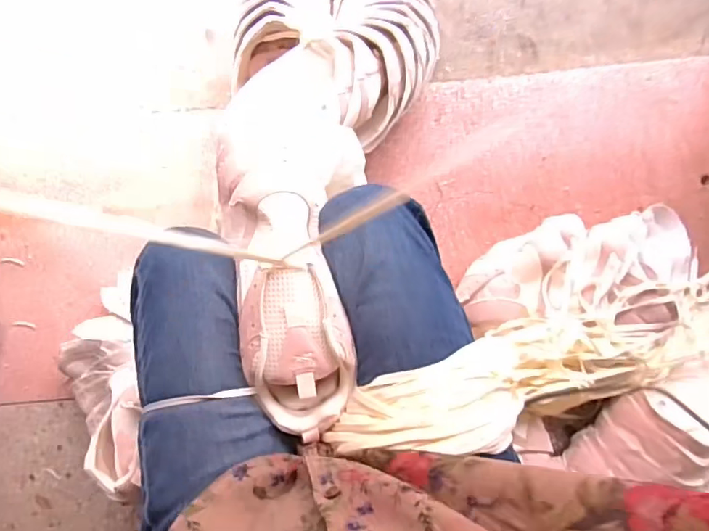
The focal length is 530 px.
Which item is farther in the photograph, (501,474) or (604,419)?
(604,419)

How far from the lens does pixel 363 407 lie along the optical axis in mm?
465

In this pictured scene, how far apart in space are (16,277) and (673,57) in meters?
1.246

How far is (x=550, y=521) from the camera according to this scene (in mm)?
273

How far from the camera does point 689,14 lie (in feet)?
3.706

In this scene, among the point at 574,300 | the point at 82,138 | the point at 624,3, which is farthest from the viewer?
the point at 624,3

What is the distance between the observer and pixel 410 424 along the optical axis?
1.427 feet

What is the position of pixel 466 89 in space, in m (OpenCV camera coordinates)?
(0.193, -0.306, 1.003)

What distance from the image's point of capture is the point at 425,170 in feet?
3.182

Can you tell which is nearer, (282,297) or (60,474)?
(282,297)

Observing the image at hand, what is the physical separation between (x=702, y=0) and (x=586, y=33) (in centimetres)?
28.7

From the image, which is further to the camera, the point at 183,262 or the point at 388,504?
the point at 183,262

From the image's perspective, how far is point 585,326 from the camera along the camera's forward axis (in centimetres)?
80.0

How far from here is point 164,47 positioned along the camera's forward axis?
102.1 cm

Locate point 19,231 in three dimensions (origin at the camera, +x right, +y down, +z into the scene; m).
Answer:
(-0.600, -0.062, 0.895)

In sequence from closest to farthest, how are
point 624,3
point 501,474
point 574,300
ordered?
point 501,474
point 574,300
point 624,3

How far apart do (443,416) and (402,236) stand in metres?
0.164

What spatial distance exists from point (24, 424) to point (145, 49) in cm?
73.3

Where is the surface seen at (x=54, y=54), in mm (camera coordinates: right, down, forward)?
(-585, -408, 1013)

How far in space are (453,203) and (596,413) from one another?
0.432 metres

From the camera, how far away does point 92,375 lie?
77.0cm

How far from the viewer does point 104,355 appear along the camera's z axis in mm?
759

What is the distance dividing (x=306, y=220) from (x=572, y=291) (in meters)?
0.488
